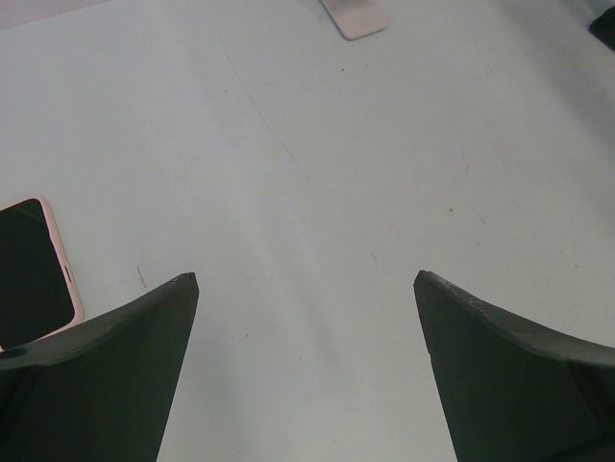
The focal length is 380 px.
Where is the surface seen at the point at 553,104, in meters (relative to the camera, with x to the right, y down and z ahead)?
(0.307, -0.164, 0.470)

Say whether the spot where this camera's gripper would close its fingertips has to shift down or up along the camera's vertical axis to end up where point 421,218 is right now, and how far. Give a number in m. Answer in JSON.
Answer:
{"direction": "up", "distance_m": 0.035}

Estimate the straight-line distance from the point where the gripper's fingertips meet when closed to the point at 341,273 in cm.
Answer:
24.0

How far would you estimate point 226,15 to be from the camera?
1.643 feet

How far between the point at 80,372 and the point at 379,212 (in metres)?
0.36

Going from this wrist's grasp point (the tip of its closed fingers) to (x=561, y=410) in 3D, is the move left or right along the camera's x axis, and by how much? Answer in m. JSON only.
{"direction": "right", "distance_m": 0.045}

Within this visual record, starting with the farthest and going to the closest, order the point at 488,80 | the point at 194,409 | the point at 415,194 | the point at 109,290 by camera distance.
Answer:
the point at 488,80 → the point at 415,194 → the point at 109,290 → the point at 194,409

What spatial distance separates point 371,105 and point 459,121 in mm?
110

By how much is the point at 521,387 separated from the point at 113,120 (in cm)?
48.4

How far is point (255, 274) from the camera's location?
1.256 feet

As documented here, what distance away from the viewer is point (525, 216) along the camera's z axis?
0.42m

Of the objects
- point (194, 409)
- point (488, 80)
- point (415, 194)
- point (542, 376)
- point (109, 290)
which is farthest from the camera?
point (488, 80)

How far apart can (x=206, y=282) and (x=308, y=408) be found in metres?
0.16

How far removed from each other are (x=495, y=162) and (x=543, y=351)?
41.7cm

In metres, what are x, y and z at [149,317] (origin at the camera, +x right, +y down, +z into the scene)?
(-0.046, 0.024, 0.107)

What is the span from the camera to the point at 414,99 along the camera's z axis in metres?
0.46

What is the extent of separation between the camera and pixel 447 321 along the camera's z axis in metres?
0.12

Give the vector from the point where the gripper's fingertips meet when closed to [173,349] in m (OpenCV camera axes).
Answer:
(-0.044, 0.021, -0.025)

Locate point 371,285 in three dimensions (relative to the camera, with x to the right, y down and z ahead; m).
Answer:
(0.062, 0.052, 0.384)

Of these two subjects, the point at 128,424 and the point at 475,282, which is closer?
the point at 128,424

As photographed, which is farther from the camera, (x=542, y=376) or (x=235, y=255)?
(x=235, y=255)

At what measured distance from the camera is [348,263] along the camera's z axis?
391mm

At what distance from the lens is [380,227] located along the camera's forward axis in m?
0.41

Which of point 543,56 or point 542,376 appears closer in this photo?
point 542,376

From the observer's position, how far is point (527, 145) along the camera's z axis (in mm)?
448

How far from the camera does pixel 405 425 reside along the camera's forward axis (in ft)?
1.12

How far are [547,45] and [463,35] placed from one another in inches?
4.49
